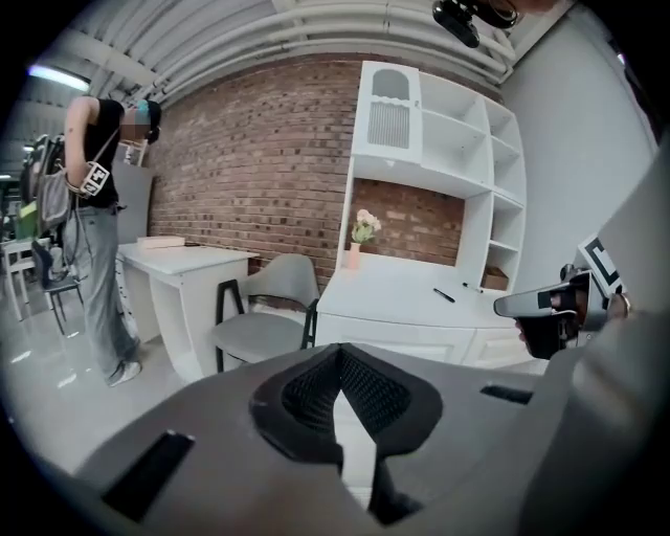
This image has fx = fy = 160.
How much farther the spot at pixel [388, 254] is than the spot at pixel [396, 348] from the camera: sixty-one centimetres.
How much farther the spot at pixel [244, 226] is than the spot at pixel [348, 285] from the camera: fifty centimetres.
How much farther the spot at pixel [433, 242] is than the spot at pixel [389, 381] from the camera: eighty-four centimetres.
